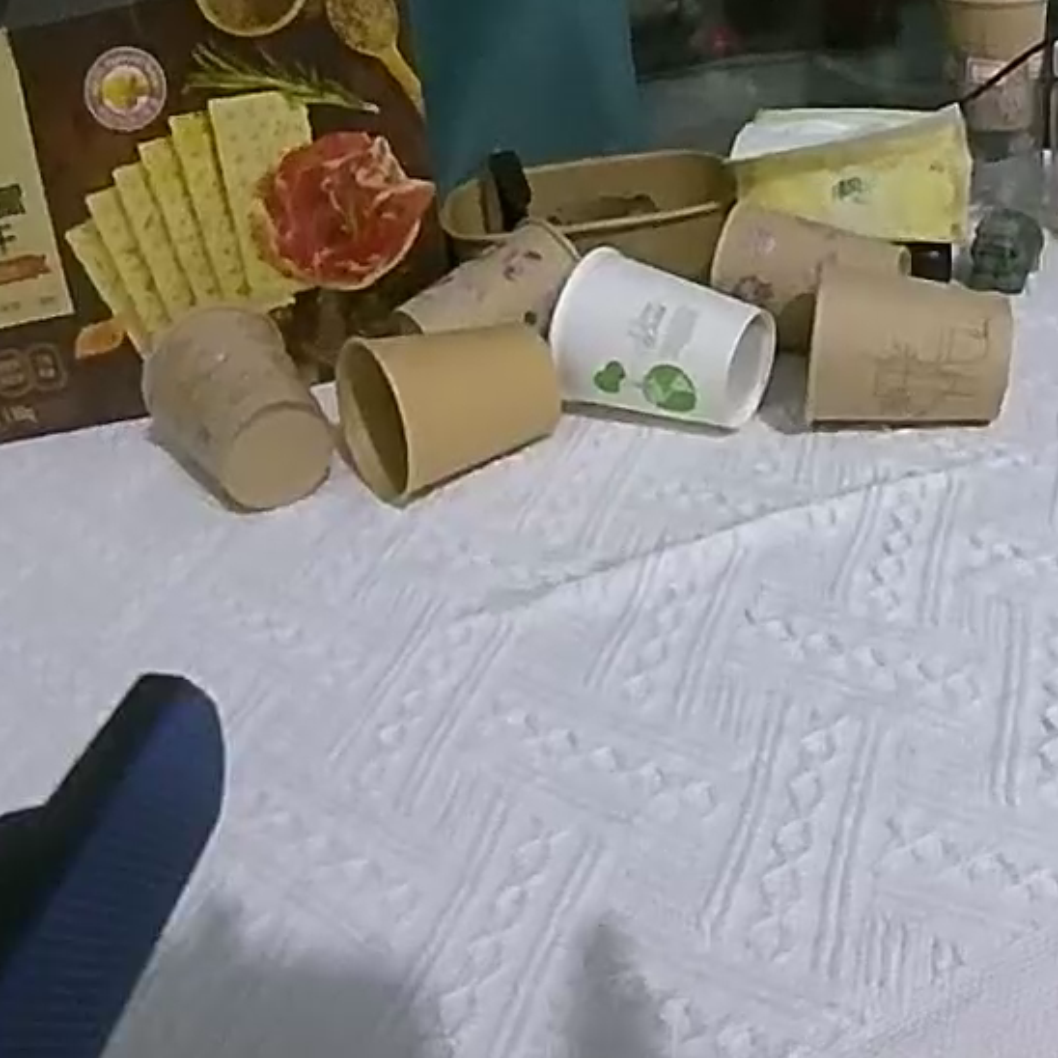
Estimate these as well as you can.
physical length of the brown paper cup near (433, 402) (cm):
10.1
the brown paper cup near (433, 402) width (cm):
6.0
